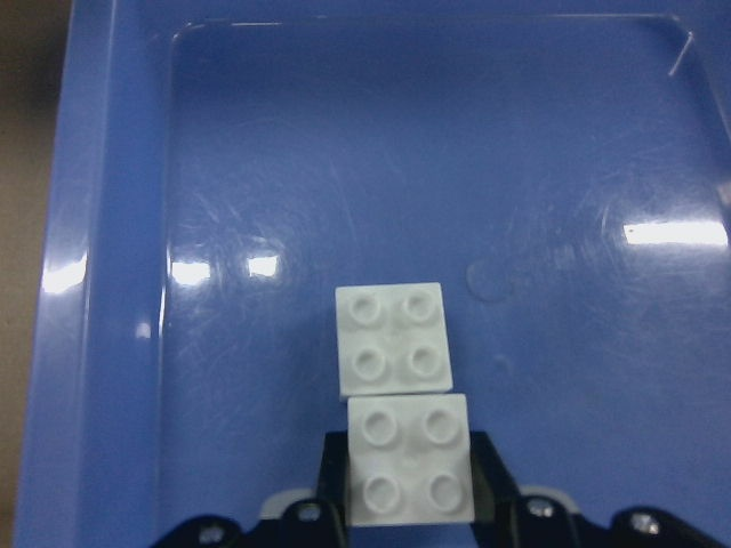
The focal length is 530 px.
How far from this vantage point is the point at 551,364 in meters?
0.18

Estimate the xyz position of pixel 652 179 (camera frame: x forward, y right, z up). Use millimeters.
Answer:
(203, 109, 36)

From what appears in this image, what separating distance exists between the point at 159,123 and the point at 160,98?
1.1 cm

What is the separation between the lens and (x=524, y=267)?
0.19 m

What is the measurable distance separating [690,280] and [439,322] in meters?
0.10

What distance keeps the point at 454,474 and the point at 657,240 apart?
12.1 cm

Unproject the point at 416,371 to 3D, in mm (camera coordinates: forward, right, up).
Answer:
(153, 14, -28)

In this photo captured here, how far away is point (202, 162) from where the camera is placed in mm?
194

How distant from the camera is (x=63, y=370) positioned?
13.8 cm

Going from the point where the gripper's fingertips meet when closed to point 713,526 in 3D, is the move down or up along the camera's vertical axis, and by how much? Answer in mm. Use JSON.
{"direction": "down", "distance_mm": 21}

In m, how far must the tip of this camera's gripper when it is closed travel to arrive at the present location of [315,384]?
0.04

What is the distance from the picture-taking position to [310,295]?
18.0 cm

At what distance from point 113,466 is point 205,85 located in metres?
0.14

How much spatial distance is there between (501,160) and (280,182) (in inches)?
3.30

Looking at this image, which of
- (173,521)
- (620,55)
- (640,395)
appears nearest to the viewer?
(173,521)

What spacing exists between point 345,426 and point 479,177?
0.10 m

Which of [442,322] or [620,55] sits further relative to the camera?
[620,55]

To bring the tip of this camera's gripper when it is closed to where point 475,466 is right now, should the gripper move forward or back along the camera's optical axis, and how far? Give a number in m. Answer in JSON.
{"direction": "back", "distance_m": 0.020}

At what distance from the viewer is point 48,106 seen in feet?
0.65

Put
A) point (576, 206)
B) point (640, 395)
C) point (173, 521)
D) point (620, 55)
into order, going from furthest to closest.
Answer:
point (620, 55) → point (576, 206) → point (640, 395) → point (173, 521)

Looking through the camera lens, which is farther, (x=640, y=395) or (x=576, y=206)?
(x=576, y=206)

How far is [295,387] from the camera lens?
16.9cm

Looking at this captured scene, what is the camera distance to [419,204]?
194 mm

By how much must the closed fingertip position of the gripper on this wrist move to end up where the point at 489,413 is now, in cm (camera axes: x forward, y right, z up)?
(1.0, 2.7, 1.3)

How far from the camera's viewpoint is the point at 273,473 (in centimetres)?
16.0

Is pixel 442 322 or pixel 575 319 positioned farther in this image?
pixel 575 319

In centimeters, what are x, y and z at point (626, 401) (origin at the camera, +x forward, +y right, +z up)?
(17.5, 8.5, -4.2)
